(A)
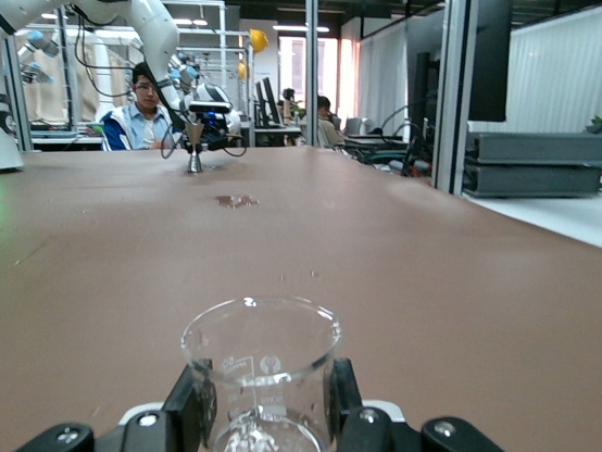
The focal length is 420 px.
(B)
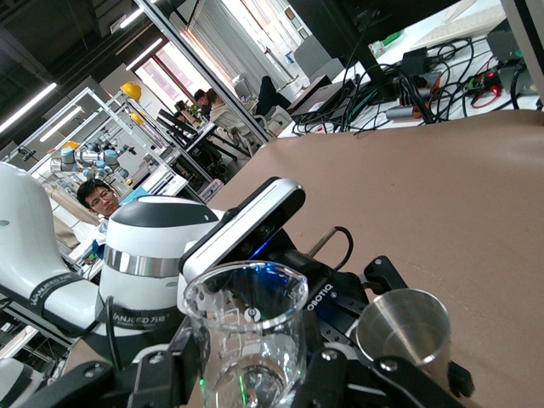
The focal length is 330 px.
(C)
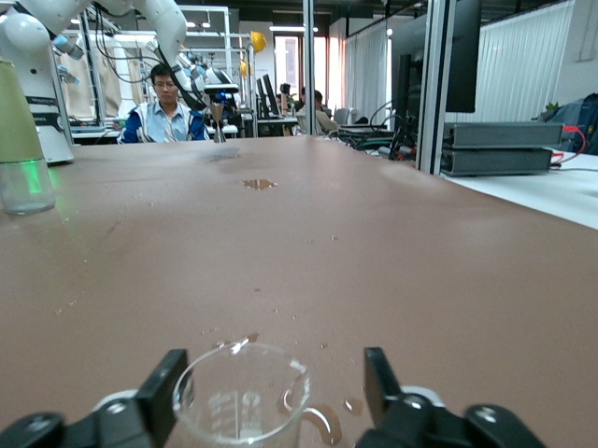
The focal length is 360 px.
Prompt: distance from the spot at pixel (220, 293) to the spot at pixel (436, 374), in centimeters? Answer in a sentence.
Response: It's about 19.1 cm.

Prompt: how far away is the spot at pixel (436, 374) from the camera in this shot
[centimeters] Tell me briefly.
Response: 22.6 cm.

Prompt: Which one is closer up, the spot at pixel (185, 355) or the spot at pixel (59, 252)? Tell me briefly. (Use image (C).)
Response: The spot at pixel (185, 355), by the look of it.

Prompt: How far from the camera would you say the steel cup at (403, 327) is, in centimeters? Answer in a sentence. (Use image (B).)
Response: It's about 19.3 cm away.

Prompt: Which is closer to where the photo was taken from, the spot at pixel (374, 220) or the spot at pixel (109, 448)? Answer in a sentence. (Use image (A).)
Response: The spot at pixel (109, 448) sits closer.

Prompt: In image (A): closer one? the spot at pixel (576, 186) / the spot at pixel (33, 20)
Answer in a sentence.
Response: The spot at pixel (576, 186) is closer to the camera.

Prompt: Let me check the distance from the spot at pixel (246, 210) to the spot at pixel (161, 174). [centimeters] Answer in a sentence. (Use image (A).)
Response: It's about 47.4 cm.

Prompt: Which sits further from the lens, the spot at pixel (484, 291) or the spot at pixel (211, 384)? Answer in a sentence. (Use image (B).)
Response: The spot at pixel (484, 291), it's more distant.

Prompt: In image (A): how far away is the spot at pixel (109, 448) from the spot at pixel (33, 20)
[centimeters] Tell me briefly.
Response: Best guess: 126.8 cm.

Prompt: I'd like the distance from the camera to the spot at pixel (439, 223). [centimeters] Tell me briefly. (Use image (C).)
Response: 50.1 cm or so.

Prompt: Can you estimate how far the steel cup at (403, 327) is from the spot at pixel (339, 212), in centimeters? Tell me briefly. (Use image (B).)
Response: About 49.1 cm.

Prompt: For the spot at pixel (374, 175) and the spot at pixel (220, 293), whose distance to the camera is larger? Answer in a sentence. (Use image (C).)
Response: The spot at pixel (374, 175) is further.

